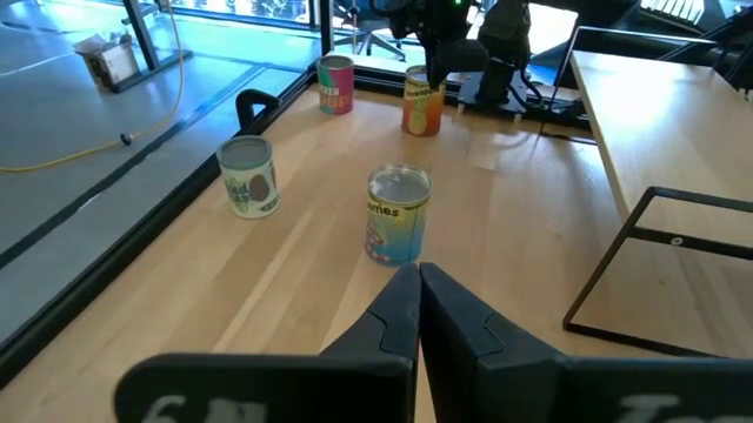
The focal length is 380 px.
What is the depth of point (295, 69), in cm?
304.2
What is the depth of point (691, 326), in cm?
40.2
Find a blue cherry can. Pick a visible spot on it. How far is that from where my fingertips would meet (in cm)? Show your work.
Where the fingertips would meet: pixel (415, 282), depth: about 11.0 cm
Blue cherry can: pixel (398, 215), depth: about 38.7 cm
Forward = object depth - fingertip depth = 38.7 - 11.0 = 27.7 cm
Right of the fingertips: about 0.8 cm
Down from the fingertips: about -1.9 cm
Distance = sqrt(forward^2 + right^2 + down^2) = sqrt(27.7^2 + 0.8^2 + (-1.9)^2) = 27.8 cm
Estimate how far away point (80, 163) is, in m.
2.001
